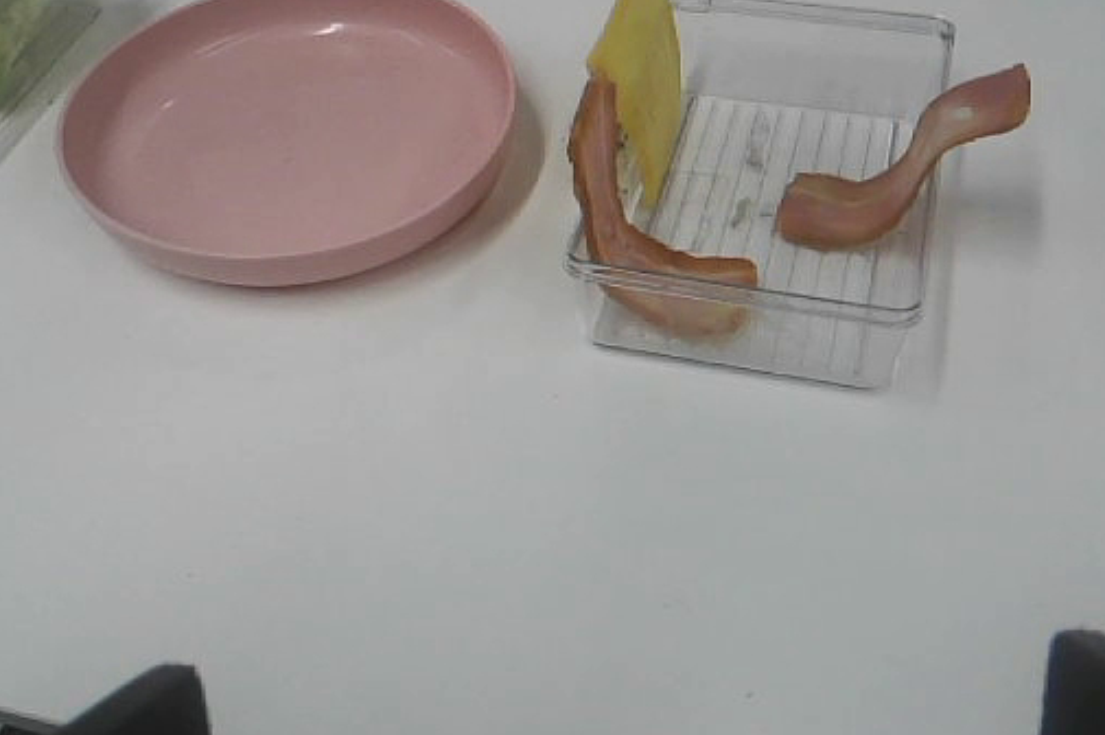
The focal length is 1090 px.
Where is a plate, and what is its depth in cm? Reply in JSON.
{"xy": [292, 130], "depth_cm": 51.6}
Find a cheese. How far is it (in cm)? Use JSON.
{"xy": [637, 51], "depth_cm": 45.2}
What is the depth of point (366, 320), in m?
0.45
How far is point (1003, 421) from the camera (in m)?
0.41
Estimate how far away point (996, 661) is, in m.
0.35
